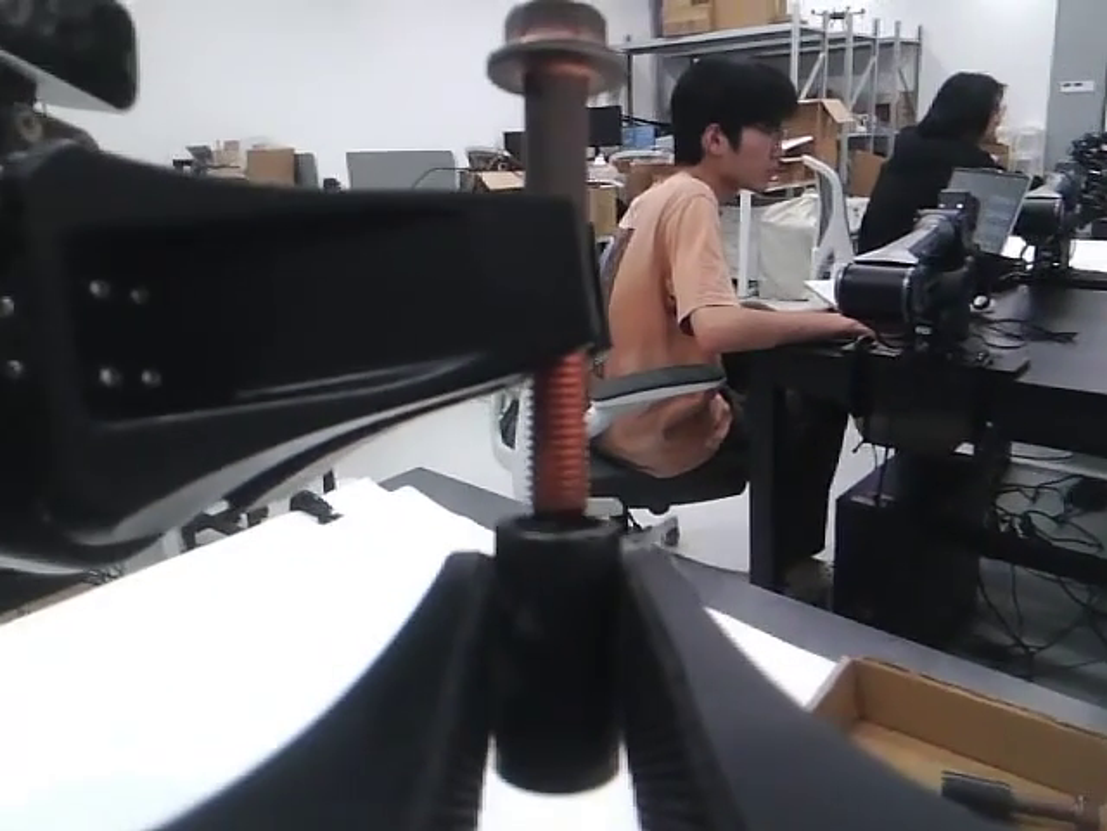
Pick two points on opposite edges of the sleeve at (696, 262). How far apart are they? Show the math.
True size ≈ 19.3 cm
Edge pixels: (683, 202), (706, 305)
Size in pixels = sqrt((706 - 683)^2 + (305 - 202)^2) = 106 px
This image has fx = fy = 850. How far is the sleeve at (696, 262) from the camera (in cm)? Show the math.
Distance from the camera = focal length * true size / size in pixels = 850 * 19.3 / 106 = 154.8 cm
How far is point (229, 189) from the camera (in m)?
0.122
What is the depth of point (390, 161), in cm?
386.0
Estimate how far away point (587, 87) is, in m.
0.122
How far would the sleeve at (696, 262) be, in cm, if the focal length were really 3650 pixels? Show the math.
Distance from the camera = focal length * true size / size in pixels = 3650 * 19.3 / 106 = 664.6 cm
